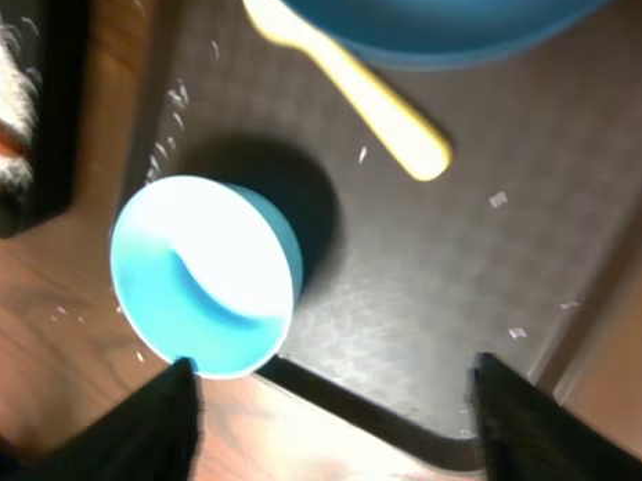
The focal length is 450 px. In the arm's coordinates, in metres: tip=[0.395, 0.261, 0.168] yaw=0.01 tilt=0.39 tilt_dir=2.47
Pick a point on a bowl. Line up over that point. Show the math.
Bowl: at (206, 259)
Spot straight below the gripper: (421, 238)
Error right in the image ≈ -0.143 m
Error up in the image ≈ -0.024 m
Image right, in the arm's axes = (cos(yaw), sin(yaw)) = (cos(0.01), sin(0.01)) = (1.000, 0.010)
Image up, in the arm's axes = (-sin(yaw), cos(yaw)) = (-0.010, 1.000)
Move = error right · image right + error up · image up = -0.143 · (1.000, 0.010) + (-0.024) · (-0.010, 1.000) = (-0.143, -0.025) m
New position = tip + move = (0.395, 0.261) + (-0.143, -0.025) = (0.252, 0.236) m
Length of the move = √((-0.143)² + (-0.025)²) = 0.145 m
Lined up to begin with (within 0.02 m)? 0.145 ≥ 0.02, so no
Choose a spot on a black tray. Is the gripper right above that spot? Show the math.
Black tray: at (451, 275)
Spot straight below the gripper: (421, 238)
Error right in the image ≈ 0.018 m
Error up in the image ≈ -0.020 m
Image right, in the arm's axes = (cos(yaw), sin(yaw)) = (cos(0.01), sin(0.01)) = (1.000, 0.010)
Image up, in the arm's axes = (-sin(yaw), cos(yaw)) = (-0.010, 1.000)
Move = error right · image right + error up · image up = 0.018 · (1.000, 0.010) + (-0.020) · (-0.010, 1.000) = (0.018, -0.020) m
New position = tip + move = (0.395, 0.261) + (0.018, -0.020) = (0.413, 0.241) m
Length of the move = √(0.018² + (-0.020)²) = 0.027 m
Lined up (within 0.02 m)? 0.027 ≥ 0.02, so no
